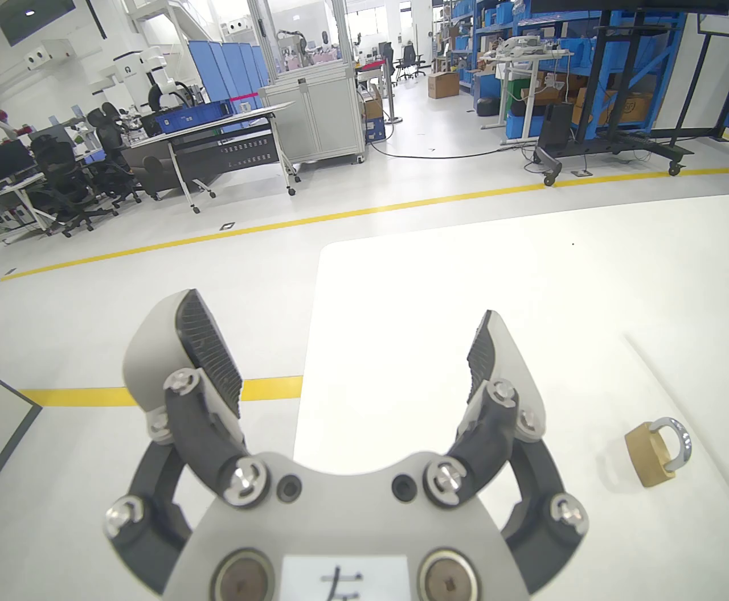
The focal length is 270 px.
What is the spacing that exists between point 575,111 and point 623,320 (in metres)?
3.02

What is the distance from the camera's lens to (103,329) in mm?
1705

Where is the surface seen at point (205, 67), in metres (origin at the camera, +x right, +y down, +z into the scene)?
(-3.017, -4.764, 5.210)

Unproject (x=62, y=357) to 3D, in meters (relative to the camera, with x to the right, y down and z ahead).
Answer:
(-1.824, 0.352, 1.582)

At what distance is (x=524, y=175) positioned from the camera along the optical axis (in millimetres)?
2218

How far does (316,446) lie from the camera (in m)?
0.28

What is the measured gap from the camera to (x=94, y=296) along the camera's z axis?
2.02 m

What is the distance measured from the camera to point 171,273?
2.05 metres

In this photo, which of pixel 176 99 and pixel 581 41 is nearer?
pixel 581 41

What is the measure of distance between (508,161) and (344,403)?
2.95 metres

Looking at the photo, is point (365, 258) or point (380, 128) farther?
point (380, 128)

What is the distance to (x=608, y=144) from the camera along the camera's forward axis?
1.99 m

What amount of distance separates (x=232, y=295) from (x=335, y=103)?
7.685ft

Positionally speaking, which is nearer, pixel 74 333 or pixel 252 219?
pixel 74 333

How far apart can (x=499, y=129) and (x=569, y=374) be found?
3971 mm

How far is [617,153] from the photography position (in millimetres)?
2199

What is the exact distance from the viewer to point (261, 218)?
247.4cm

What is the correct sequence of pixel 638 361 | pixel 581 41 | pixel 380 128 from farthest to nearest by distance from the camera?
1. pixel 380 128
2. pixel 581 41
3. pixel 638 361

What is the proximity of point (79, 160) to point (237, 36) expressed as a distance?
443.8 centimetres

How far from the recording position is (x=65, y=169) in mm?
3001

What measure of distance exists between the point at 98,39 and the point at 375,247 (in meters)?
7.25

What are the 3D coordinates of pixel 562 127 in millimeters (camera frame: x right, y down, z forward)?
(1592, -1319, 1949)

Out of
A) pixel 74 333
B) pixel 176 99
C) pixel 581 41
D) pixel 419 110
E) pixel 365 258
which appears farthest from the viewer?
pixel 419 110
